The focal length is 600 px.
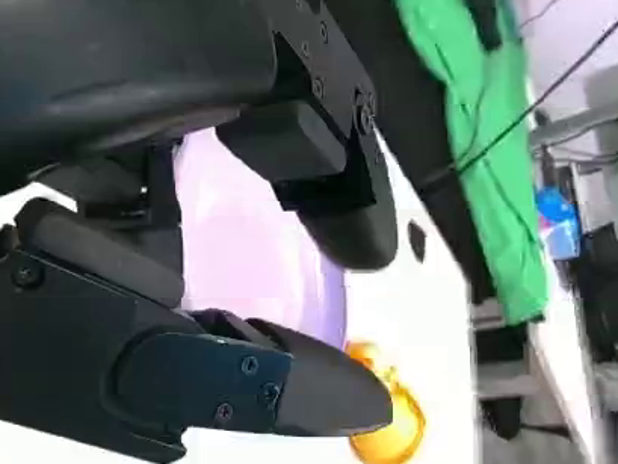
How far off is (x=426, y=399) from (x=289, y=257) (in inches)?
11.24

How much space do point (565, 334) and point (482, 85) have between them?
67.6 cm

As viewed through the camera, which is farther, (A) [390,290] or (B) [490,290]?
(B) [490,290]

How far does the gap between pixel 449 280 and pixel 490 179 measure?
0.150 metres

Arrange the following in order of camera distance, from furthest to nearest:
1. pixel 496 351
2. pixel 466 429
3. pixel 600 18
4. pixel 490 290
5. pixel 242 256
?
1. pixel 600 18
2. pixel 496 351
3. pixel 490 290
4. pixel 466 429
5. pixel 242 256

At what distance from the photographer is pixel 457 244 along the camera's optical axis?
854 millimetres

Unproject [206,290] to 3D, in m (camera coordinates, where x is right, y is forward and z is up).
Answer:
(-0.062, 0.357, -0.036)

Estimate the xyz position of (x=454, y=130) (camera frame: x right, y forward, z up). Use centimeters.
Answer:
(17.1, 71.8, 12.0)

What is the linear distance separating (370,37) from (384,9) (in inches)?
1.25

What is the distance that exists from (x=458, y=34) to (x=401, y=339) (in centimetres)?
41.6

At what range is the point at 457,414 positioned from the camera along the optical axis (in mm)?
712

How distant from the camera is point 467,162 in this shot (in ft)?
2.443

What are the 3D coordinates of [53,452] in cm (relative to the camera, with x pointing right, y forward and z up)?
(-10.9, 24.6, -9.5)

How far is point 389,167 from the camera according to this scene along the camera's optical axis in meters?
0.723

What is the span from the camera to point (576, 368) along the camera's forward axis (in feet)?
4.251

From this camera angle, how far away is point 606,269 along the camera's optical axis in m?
1.732

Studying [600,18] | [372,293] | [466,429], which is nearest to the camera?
[372,293]

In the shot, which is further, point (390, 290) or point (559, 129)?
point (559, 129)

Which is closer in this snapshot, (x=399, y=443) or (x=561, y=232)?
(x=399, y=443)

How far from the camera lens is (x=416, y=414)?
0.489 meters

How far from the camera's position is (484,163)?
2.506 feet

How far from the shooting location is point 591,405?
4.501 ft

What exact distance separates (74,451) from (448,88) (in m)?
0.568
